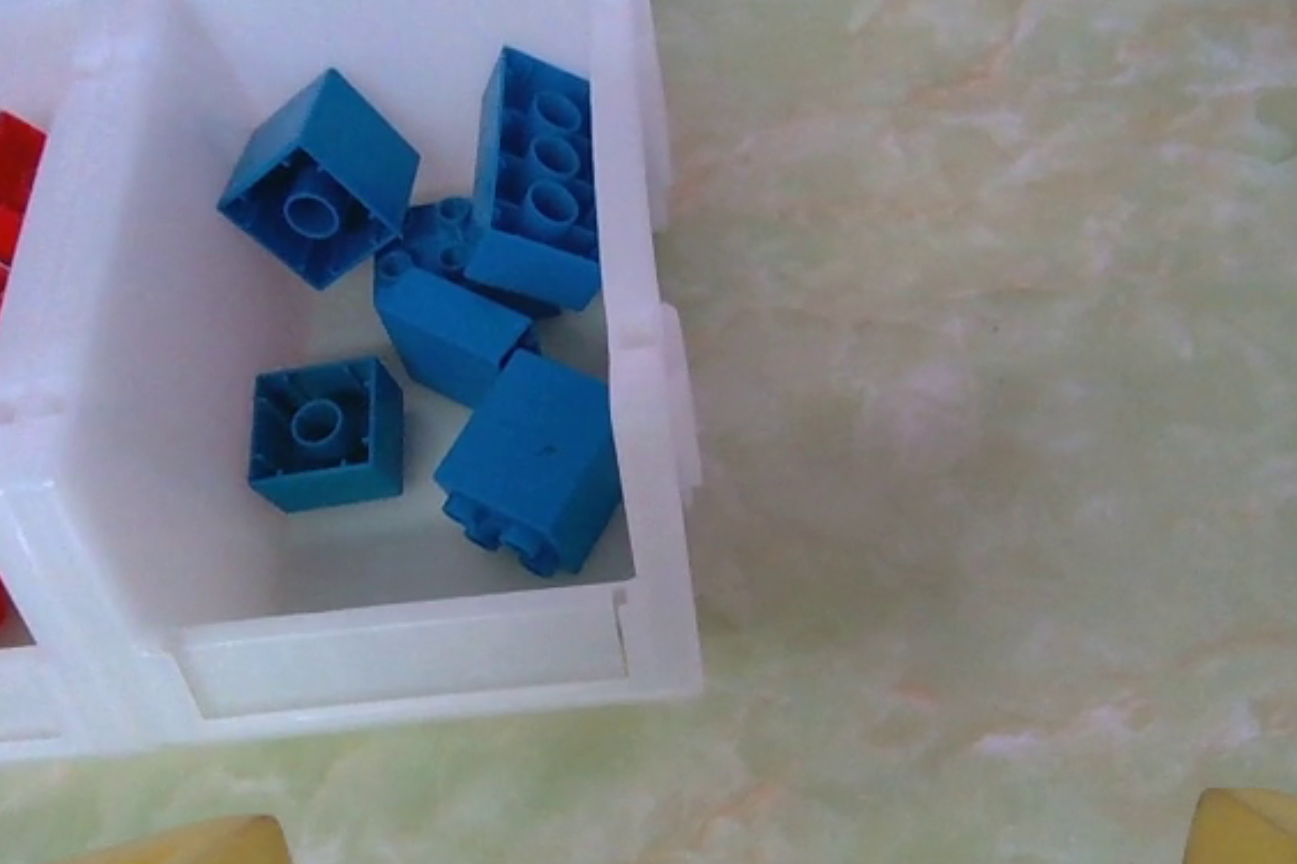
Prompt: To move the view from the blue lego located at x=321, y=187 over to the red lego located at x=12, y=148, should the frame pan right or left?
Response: left

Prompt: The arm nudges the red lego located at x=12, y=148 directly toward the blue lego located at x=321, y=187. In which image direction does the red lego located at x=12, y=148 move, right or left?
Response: right

